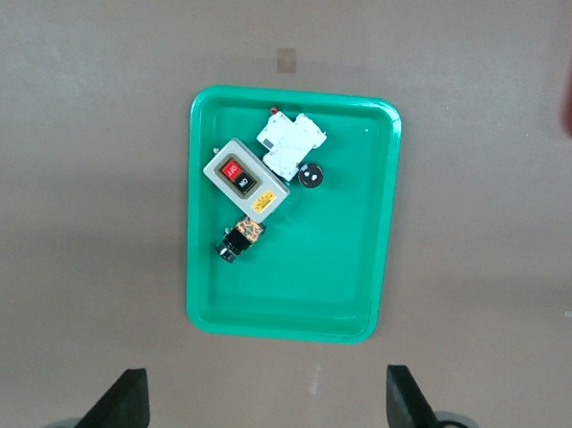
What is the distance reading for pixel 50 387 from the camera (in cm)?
62.6

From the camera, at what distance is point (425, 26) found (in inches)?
19.62

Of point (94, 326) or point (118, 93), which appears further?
point (94, 326)

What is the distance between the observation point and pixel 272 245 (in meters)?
0.563

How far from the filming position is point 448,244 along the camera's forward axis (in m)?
0.553

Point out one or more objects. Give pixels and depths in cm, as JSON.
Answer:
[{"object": "green tray", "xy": [354, 269], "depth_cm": 56.4}]

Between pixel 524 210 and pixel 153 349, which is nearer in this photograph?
pixel 524 210

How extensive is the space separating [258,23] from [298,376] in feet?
1.625

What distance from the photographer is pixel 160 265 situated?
57.7cm

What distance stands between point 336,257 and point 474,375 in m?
0.281

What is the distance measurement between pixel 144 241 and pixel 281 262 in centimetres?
19.6

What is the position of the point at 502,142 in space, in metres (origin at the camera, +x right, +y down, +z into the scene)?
(0.284, -0.094, 0.522)

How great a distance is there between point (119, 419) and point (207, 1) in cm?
50.2

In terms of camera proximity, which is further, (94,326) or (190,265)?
(94,326)

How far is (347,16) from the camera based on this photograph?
1.640ft

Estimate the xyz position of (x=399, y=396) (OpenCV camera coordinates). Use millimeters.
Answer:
(36, 59, 127)

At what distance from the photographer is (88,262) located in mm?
581

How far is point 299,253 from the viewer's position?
0.564 m
